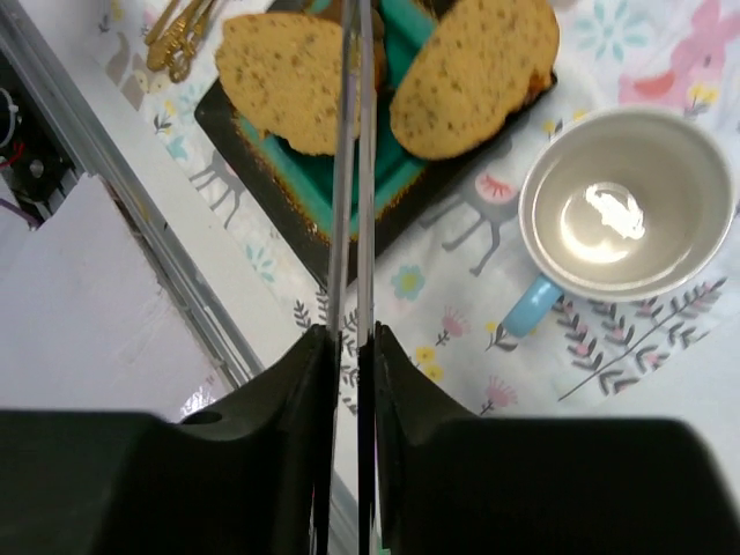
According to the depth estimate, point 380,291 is 345 millimetres from the camera.
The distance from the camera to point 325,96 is 278 millimetres.
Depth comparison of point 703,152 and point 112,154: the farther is point 112,154.
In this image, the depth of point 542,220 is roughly 257 millimetres.
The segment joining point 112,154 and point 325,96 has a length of 299 millimetres.
